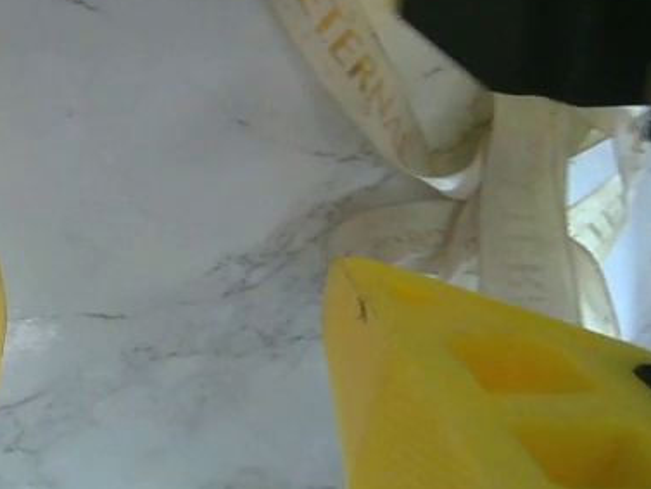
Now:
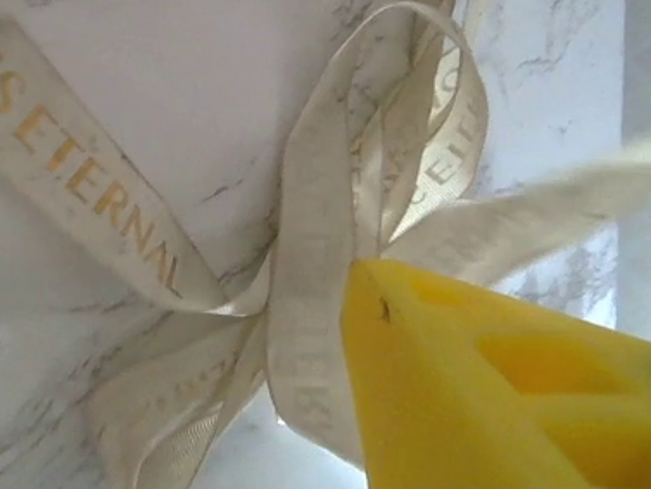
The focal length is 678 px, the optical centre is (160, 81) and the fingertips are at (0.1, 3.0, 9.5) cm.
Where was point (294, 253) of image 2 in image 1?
[503, 147]
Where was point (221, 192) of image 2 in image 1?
[438, 72]
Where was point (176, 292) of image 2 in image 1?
[404, 162]
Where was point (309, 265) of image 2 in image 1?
[516, 159]
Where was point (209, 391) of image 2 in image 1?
[432, 248]
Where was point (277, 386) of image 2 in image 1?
[487, 262]
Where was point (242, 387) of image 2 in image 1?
[459, 252]
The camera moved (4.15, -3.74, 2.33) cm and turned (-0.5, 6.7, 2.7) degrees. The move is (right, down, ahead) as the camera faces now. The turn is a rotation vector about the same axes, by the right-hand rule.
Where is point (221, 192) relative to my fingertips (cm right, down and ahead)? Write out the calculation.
Same point in image 1: (438, 72)
Lens distortion: small
Corrected for the turn = (438, 72) rotated by (0.5, -6.7, -2.7) degrees = (348, 56)
Parallax in y = 56 - 192 = -136 px
Pixels from centre = 56 - 81 = -25 px
Depth = (focal length * move down - pixels from centre * move ahead) / parallax = (678 * (-3.74) - (-25) * 2.33) / (-136) = (-2535.72 - (-58.25)) / (-136) = -2477.47 / (-136) = 18.2 cm
Right of the camera = (x - centre x) * depth / focal length = (221 - 160) * 18.2 / 678 = 1.6 cm
Down from the camera = (y - centre y) * depth / focal length = (192 - 81) * 18.2 / 678 = 3.0 cm
From the fingertips = (right, down, depth) - fingertips = (1.6, 3.0, 18.2) - (0.1, 3.0, 9.5) = (1.5, 0.0, 8.7) cm
Between the fingers? no
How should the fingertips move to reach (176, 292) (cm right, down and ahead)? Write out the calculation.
Same point in image 1: (404, 162)
Lens distortion: small
Corrected for the turn = (404, 162) rotated by (0.5, -6.7, -2.7) degrees = (321, 144)
Parallax in y = 144 - 292 = -148 px
Pixels from centre = 144 - 81 = 63 px
Depth = (focal length * move down - pixels from centre * move ahead) / parallax = (678 * (-3.74) - 63 * 2.33) / (-148) = (-2535.72 - 146.79) / (-148) = -2682.51 / (-148) = 18.1 cm
Right of the camera = (x - centre x) * depth / focal length = (176 - 160) * 18.1 / 678 = 0.4 cm
Down from the camera = (y - centre y) * depth / focal length = (292 - 81) * 18.1 / 678 = 5.6 cm
From the fingertips = (right, down, depth) - fingertips = (0.4, 5.6, 18.1) - (0.1, 3.0, 9.5) = (0.3, 2.6, 8.6) cm
Between the fingers? no
